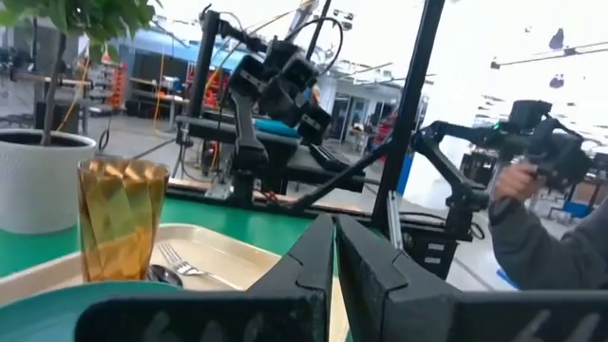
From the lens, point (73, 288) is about 306mm away.
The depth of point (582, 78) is 3632mm.
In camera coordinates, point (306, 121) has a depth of 548mm.
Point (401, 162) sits 771mm from the camera.
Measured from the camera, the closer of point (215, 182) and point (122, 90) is point (215, 182).
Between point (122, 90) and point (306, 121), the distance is 5042mm.
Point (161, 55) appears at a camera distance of 4500mm.
